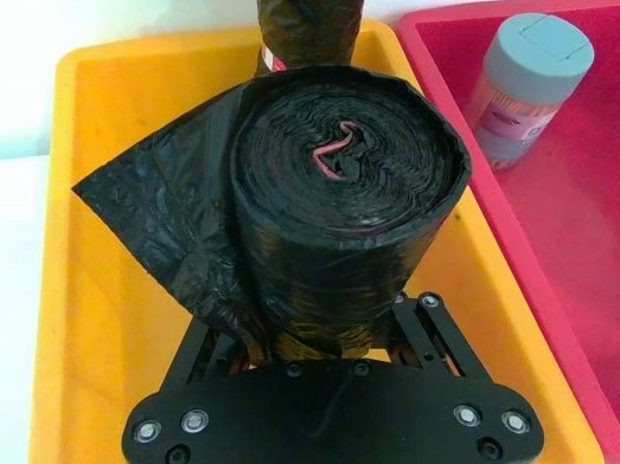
Question: Assess if the garbage bag seen at column 340, row 197 is at a larger distance from the camera than the point at column 43, row 155.
Answer: Nope.

Question: Assess if the point at column 23, row 179 is at a larger distance from the camera than the point at column 147, row 147.
Answer: Yep.

Question: Assess if the point at column 238, row 314 is at a larger distance from the camera than the point at column 308, row 172.
Answer: Yep.

Question: Assess if the point at column 389, row 282 is at a larger distance from the camera than the point at column 517, row 179.
Answer: Nope.

Question: Report the point-to-point distance between the point at column 43, row 155 and the garbage bag seen at column 340, row 197. Answer in cm.
Answer: Roughly 28.6 cm in a straight line.

